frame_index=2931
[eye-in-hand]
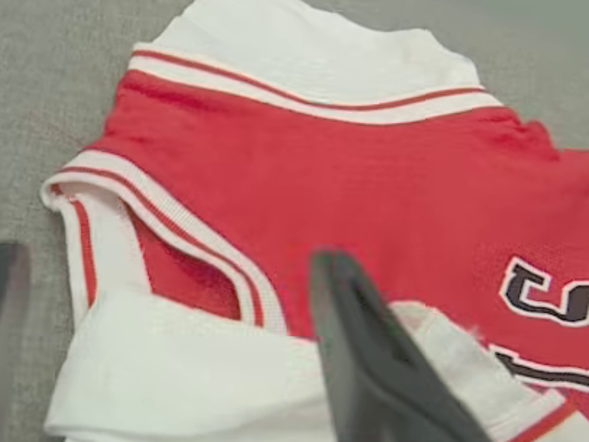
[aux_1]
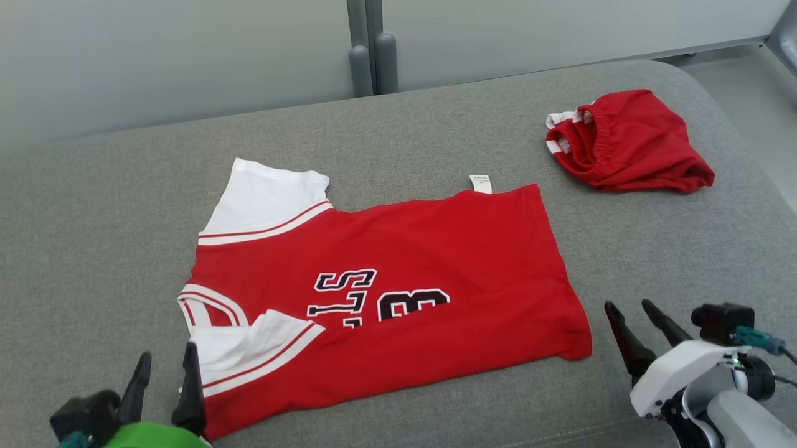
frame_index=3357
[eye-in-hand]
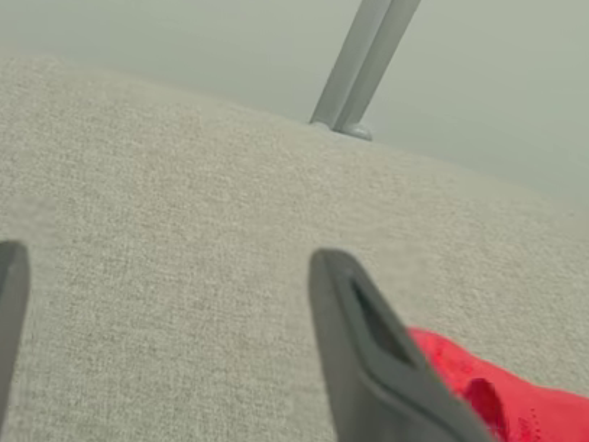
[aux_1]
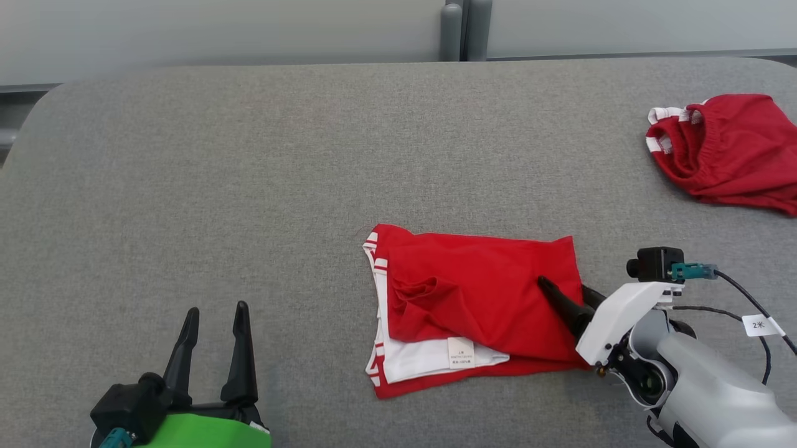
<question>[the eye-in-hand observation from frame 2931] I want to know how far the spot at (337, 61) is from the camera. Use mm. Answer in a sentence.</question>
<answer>In camera coordinates, the spot at (337, 61) has a depth of 324 mm.</answer>
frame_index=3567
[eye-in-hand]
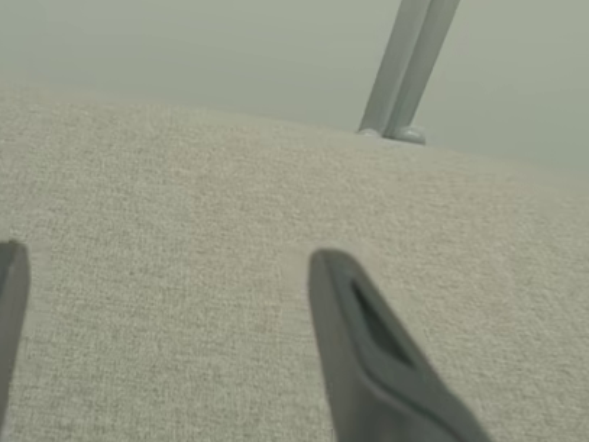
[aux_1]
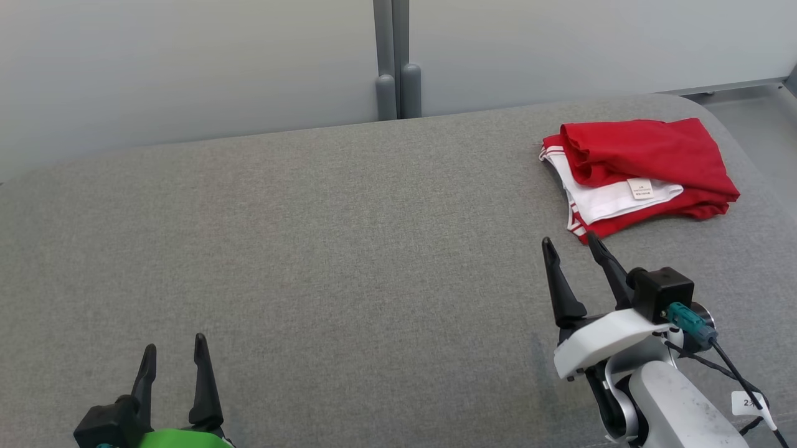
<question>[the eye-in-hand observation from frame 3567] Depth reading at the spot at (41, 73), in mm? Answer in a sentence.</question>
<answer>Looking through the camera, the spot at (41, 73) is about 727 mm away.</answer>
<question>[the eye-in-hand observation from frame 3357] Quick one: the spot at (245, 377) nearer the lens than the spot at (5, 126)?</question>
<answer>Yes</answer>
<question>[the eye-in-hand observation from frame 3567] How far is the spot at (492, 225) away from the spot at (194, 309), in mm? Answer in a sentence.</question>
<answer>A straight line from the spot at (492, 225) to the spot at (194, 309) would be 194 mm long.</answer>
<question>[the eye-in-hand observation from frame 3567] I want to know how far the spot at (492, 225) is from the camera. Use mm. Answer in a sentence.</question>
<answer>The depth of the spot at (492, 225) is 406 mm.</answer>
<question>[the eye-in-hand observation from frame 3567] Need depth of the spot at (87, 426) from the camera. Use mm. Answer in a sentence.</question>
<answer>Measured from the camera, the spot at (87, 426) is 221 mm away.</answer>
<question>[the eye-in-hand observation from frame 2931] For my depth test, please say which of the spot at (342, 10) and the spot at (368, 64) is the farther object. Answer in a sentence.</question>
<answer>Between the spot at (342, 10) and the spot at (368, 64), the more distant from the lens is the spot at (342, 10).</answer>
